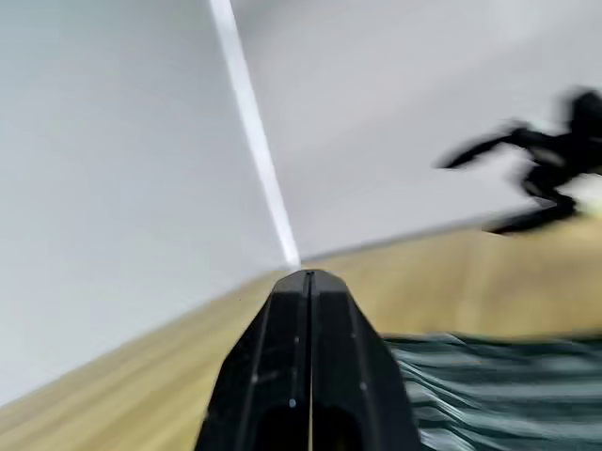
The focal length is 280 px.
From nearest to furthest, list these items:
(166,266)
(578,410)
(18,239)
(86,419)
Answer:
(578,410) → (86,419) → (18,239) → (166,266)

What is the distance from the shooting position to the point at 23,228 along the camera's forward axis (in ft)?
1.624

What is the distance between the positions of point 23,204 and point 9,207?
1.9cm

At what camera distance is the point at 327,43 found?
855mm

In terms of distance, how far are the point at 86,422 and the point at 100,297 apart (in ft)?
0.900

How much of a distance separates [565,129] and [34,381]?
2.635 ft

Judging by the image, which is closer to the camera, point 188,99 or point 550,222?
point 550,222

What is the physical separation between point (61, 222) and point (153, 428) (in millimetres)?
446

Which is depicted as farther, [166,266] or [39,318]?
[166,266]

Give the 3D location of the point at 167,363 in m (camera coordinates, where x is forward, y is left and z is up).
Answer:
(0.492, 0.237, -0.203)

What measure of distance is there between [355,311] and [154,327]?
0.703m

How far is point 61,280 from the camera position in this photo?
1.745ft

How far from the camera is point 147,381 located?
44.3 cm

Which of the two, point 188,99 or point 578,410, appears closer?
point 578,410

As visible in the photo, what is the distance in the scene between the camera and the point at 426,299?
0.439 meters

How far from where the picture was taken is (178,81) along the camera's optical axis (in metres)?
0.782

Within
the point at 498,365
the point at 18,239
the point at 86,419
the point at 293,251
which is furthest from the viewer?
the point at 293,251

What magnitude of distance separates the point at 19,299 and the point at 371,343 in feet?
2.159

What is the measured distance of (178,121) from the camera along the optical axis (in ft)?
2.515

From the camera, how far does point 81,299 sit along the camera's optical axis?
0.552 metres

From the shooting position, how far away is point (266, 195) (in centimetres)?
97.5

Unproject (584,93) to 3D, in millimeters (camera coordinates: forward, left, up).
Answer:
(240, -240, 131)

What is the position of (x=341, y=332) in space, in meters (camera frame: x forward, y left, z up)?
(0.064, -0.008, -0.019)
